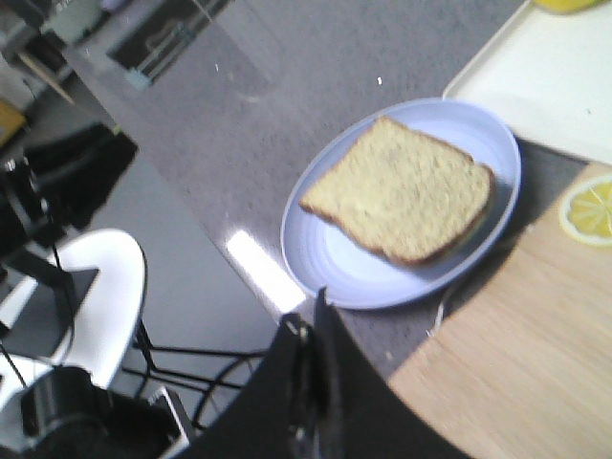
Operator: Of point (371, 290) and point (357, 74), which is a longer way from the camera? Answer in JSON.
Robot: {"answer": "point (357, 74)"}
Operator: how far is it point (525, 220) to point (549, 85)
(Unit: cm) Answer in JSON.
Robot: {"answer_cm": 12.3}
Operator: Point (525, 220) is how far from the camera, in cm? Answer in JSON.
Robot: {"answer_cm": 32.5}
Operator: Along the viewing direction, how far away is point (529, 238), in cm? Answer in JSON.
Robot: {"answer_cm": 30.5}
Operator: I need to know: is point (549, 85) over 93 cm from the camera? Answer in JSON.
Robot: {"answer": false}
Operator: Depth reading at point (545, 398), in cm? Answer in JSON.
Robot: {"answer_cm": 25.8}
